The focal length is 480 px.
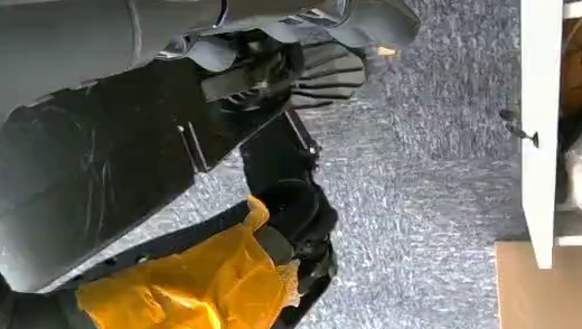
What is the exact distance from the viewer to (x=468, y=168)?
2.712 ft

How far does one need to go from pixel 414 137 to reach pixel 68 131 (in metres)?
0.66

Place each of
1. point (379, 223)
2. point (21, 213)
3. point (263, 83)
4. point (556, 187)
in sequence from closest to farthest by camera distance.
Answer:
point (21, 213) → point (263, 83) → point (556, 187) → point (379, 223)

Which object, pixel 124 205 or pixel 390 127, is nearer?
pixel 124 205

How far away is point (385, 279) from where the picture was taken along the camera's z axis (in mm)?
1034

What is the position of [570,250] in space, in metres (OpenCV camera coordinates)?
(0.491, 0.151, 0.836)

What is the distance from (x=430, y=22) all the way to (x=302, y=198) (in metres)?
0.41

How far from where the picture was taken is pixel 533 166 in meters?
0.71

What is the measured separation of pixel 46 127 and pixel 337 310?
1001mm

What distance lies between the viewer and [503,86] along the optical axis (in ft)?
2.38

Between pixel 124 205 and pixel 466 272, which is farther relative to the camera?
pixel 466 272

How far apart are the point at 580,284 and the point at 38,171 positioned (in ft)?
2.73

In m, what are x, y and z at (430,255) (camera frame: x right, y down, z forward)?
(0.281, 0.184, 0.967)

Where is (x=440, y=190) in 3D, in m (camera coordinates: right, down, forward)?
(0.270, 0.047, 0.868)

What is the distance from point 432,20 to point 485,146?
23.6 cm

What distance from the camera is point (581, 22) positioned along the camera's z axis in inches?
24.47

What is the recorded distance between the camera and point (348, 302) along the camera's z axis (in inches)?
43.68

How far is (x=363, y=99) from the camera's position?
79.3 centimetres

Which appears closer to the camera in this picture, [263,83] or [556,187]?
[263,83]

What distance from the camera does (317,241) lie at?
1.343 ft

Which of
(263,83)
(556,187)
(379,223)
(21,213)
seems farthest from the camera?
(379,223)

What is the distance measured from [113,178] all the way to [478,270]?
871mm

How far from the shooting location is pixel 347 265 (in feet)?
3.40
